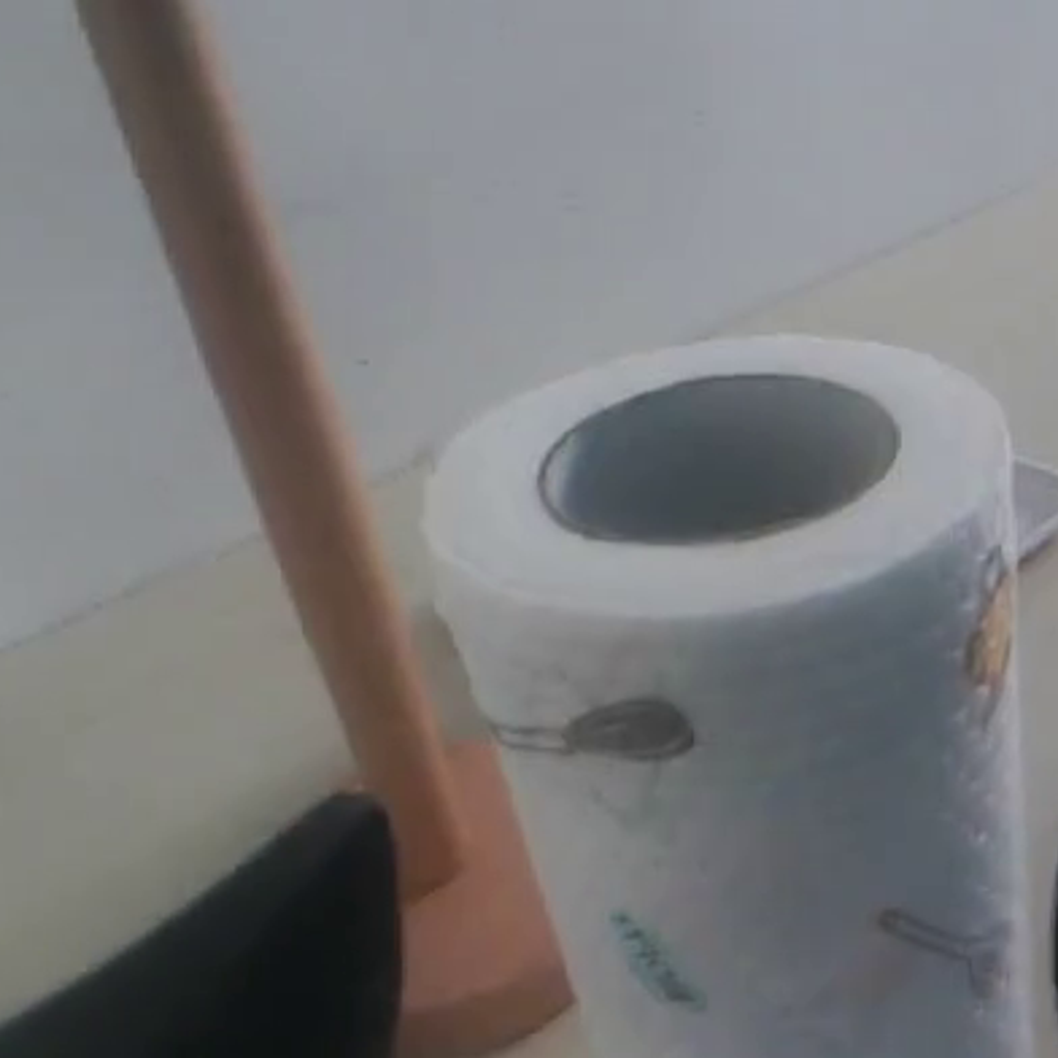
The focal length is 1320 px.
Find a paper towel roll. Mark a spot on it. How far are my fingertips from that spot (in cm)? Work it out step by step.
Where the fingertips would meet: pixel (747, 941), depth ≈ 12.0 cm
Paper towel roll: pixel (724, 560), depth ≈ 16.2 cm
Ahead = object depth − fingertip depth = 16.2 − 12.0 = 4.2 cm
Right of the fingertips ≈ -0.2 cm
Down from the fingertips ≈ -3.5 cm
Distance = √(ahead² + right² + down²) = √(4.2² + (-0.2)² + (-3.5)²) = 5.5 cm
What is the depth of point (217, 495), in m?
0.670
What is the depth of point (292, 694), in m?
0.567
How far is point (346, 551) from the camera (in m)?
0.361
